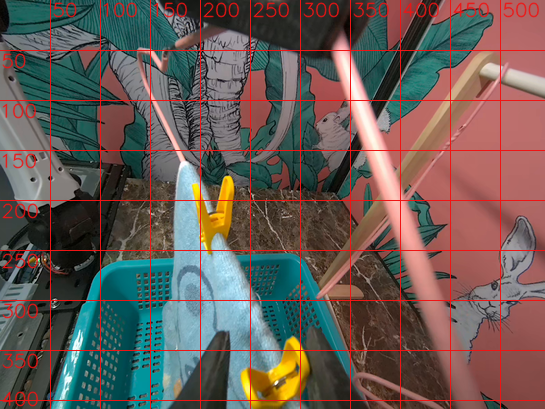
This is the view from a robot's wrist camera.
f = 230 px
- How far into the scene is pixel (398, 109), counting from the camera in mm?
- 704mm.
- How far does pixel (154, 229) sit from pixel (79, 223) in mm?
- 191mm.
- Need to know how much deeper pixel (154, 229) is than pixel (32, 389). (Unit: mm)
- 244mm.
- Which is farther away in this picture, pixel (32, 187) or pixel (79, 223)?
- Pixel (79, 223).
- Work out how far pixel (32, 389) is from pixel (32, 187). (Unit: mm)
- 250mm.
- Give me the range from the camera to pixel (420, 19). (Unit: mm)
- 624mm.
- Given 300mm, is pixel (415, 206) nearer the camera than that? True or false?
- False.
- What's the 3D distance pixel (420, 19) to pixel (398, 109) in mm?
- 206mm.
